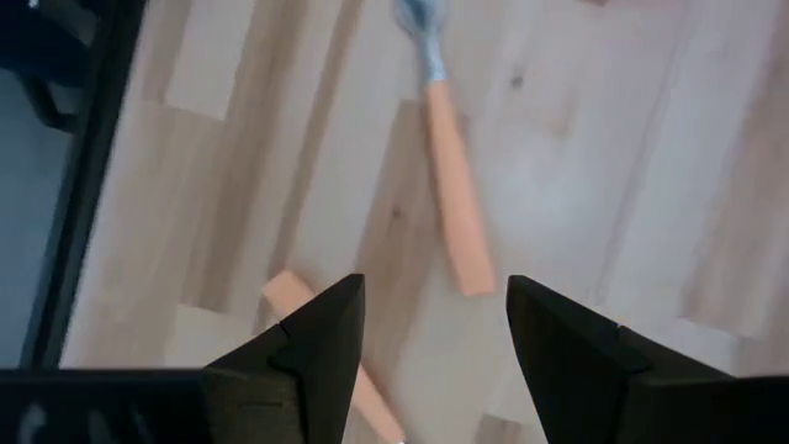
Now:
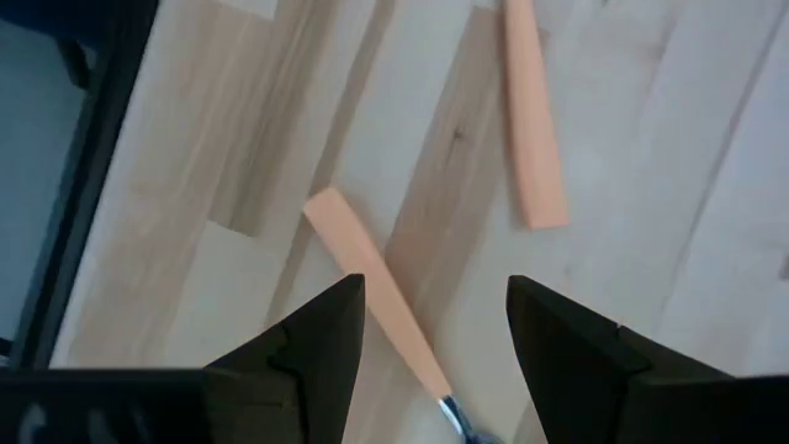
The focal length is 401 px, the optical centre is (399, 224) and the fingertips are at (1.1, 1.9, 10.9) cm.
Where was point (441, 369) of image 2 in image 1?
[395, 418]
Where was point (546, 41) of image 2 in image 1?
[467, 127]
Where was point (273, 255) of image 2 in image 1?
[239, 331]
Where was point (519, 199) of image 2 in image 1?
[452, 269]
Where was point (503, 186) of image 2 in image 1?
[438, 259]
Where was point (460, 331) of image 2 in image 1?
[409, 385]
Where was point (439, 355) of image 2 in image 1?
[392, 406]
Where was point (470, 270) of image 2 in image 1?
[414, 334]
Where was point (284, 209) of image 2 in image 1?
[247, 289]
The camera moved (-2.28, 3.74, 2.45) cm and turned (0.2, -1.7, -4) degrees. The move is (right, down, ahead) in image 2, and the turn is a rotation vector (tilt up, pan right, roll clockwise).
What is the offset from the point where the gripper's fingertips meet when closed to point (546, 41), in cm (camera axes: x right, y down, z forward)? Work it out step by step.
In image 1: (467, 127)
Lens distortion: small
Corrected for the turn = (467, 127) rotated by (-0.2, 1.7, 4) degrees = (486, 133)
Shift in y = 133 - 41 = 92 px
Pixels from centre = 133 - 224 = -91 px
Depth = (focal length · move down - pixels from centre · move ahead) / shift = (401 · 3.74 - (-91) · 2.45) / 92 = (1499.74 - (-222.95)) / 92 = 1722.69 / 92 = 18.7 cm
Right of the camera ≈ 7.0 cm
Down from the camera ≈ -8.6 cm
From the fingertips = (right, down, depth) - fingertips = (7.0, -8.6, 18.7) - (1.1, 1.9, 10.9) = (5.9, -10.5, 7.8) cm
Between the fingers? no
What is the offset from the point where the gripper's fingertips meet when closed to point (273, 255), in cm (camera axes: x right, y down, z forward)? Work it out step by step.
In image 1: (239, 331)
Lens distortion: small
Corrected for the turn = (239, 331) rotated by (-0.2, 1.7, 4) degrees = (245, 320)
Shift in y = 320 - 255 = 65 px
Pixels from centre = 320 - 224 = 96 px
Depth = (focal length · move down - pixels from centre · move ahead) / shift = (401 · 3.74 - 96 · 2.45) / 65 = (1499.74 - 235.2) / 65 = 1264.54 / 65 = 19.5 cm
Right of the camera = (x - centre x) · depth / focal length = (273 - 399) · 19.5 / 401 = -6.1 cm
Down from the camera = (y - centre y) · depth / focal length = (255 - 224) · 19.5 / 401 = 1.5 cm
From the fingertips = (right, down, depth) - fingertips = (-6.1, 1.5, 19.5) - (1.1, 1.9, 10.9) = (-7.2, -0.4, 8.6) cm
Between the fingers? no
